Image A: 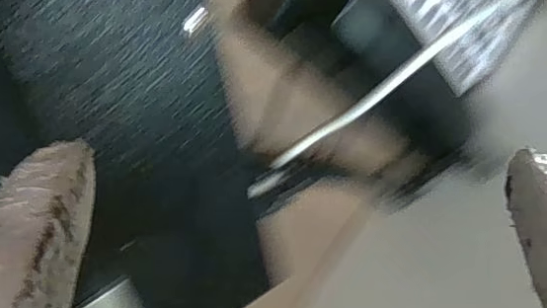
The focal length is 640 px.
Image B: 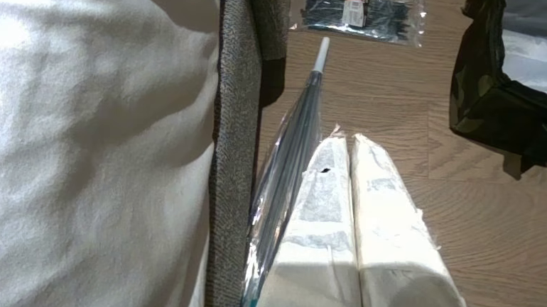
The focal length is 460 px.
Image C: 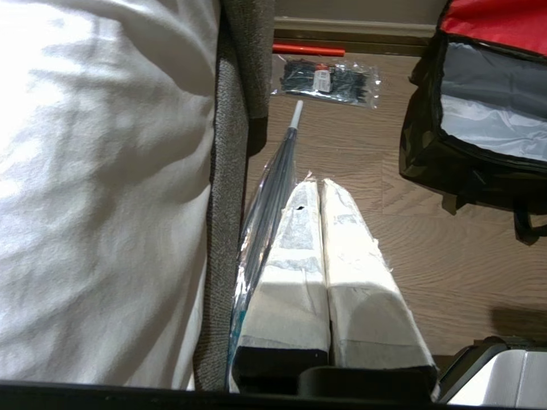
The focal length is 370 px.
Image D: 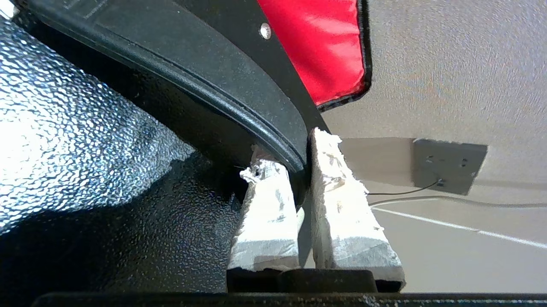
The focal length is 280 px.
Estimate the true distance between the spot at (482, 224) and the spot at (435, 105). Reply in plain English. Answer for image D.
Estimated: 41.6 cm.
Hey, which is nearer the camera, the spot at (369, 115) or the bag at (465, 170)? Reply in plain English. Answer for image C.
the bag at (465, 170)
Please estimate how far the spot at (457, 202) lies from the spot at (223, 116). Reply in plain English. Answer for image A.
That's roughly 31.3 cm.
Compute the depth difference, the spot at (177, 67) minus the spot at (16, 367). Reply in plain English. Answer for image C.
The spot at (177, 67) is 13.7 cm farther back.
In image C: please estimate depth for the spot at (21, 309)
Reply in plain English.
That's 13.9 cm.
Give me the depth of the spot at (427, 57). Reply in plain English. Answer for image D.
It's about 28.6 cm away.
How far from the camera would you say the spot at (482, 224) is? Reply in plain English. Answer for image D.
I'd estimate 59.6 cm.
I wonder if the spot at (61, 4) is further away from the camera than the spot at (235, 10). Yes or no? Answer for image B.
No.
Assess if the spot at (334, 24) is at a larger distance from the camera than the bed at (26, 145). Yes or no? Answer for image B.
Yes.
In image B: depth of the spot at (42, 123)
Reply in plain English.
16.8 cm.
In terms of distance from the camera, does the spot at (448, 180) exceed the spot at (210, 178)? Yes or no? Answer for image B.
Yes.
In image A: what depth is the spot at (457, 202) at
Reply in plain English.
50.3 cm from the camera.
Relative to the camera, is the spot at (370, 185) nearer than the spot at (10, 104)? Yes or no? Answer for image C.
No.
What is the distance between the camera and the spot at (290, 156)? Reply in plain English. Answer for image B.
Maybe 70.5 cm.
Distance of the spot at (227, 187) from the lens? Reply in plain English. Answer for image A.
Roughly 25.7 cm.
